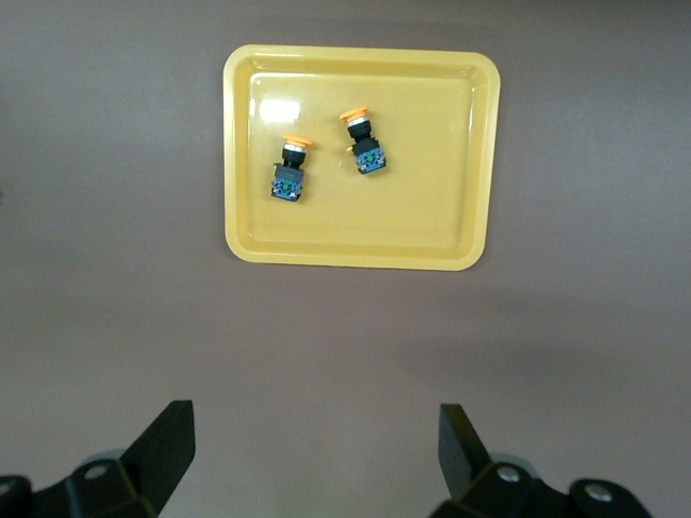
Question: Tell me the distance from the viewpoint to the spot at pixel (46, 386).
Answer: Approx. 60.9 centimeters.

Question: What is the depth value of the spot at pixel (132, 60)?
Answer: Approx. 52.8 centimeters.

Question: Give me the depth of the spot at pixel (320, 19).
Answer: Approx. 51.4 centimeters.

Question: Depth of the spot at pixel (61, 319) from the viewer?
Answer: Approx. 59.1 centimeters.

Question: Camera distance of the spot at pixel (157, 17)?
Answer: Approx. 51.8 centimeters.

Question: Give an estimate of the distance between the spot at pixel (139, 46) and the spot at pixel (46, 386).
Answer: Approx. 49.9 centimeters.

